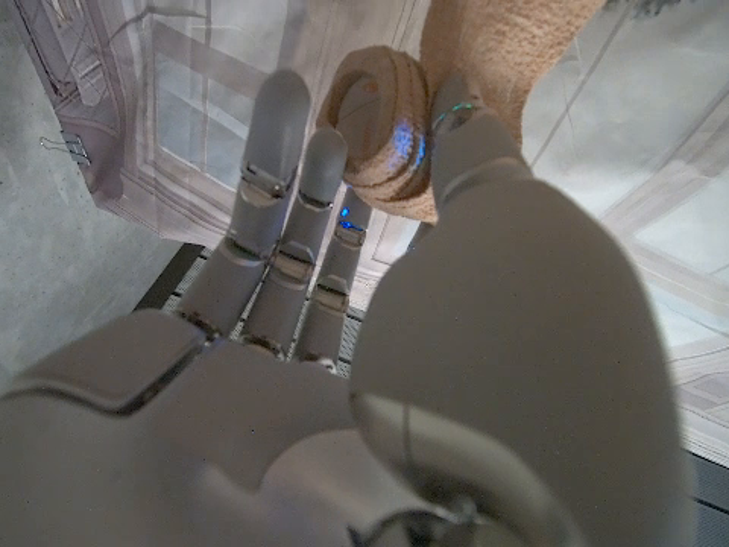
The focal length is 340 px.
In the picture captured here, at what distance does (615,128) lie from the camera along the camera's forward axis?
28.5 cm

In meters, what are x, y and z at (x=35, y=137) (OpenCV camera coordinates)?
(-0.628, -0.240, 0.596)

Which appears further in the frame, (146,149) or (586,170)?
(146,149)

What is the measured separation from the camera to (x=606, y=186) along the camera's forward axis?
1.018ft

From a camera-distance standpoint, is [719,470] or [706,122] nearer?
[706,122]

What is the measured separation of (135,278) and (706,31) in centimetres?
132.2

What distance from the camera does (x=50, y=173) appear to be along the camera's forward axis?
65.2 cm

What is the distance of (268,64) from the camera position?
35.6 cm

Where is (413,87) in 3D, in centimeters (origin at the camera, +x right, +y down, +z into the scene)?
(1.6, -5.7, 11.7)

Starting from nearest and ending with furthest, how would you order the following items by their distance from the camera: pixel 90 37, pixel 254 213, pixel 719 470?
1. pixel 254 213
2. pixel 90 37
3. pixel 719 470

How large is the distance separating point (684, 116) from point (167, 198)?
57.6cm

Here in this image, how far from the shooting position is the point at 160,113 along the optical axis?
0.436m

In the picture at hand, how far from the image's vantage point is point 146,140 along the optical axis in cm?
46.6

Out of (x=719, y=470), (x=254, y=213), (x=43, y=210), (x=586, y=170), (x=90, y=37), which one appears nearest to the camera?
(x=254, y=213)

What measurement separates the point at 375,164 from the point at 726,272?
0.397 metres

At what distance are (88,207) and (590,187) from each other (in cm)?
99.7

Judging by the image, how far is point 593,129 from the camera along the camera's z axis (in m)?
0.290

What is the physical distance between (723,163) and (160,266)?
1413 millimetres

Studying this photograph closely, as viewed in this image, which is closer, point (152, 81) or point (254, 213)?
point (254, 213)

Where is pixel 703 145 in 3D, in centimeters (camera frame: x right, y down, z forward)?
(24.7, -8.6, 27.6)

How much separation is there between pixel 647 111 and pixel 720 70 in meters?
0.038

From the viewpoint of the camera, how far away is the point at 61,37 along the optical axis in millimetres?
413

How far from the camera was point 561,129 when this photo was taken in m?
0.296
